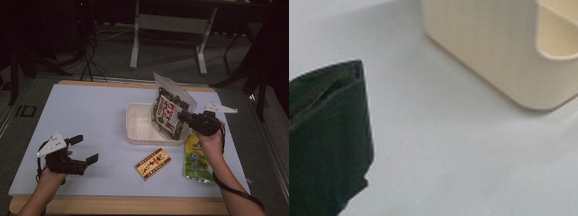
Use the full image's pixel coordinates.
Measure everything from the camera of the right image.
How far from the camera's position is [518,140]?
0.876 feet

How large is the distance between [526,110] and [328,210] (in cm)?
22.1

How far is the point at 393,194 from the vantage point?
237mm

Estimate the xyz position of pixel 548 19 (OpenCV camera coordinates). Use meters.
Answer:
(0.072, -0.056, 0.268)

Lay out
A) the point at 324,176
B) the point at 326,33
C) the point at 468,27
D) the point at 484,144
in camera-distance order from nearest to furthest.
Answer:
the point at 324,176, the point at 484,144, the point at 468,27, the point at 326,33

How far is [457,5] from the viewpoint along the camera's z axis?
0.28 metres

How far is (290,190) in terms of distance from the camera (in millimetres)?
71

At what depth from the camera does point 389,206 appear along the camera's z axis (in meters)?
0.23

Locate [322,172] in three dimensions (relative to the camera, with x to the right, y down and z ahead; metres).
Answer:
(-0.017, 0.010, 0.079)

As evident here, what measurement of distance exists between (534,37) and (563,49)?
0.04 meters

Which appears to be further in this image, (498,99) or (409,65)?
(409,65)

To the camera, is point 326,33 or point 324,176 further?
point 326,33

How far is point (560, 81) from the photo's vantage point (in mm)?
262

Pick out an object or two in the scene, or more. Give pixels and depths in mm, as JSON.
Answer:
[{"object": "tray wall", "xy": [489, 13], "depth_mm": 261}]

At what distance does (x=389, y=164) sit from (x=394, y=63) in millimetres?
91

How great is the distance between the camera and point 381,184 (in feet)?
0.79

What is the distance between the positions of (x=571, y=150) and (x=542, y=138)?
1.9 centimetres

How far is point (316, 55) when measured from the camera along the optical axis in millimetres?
321
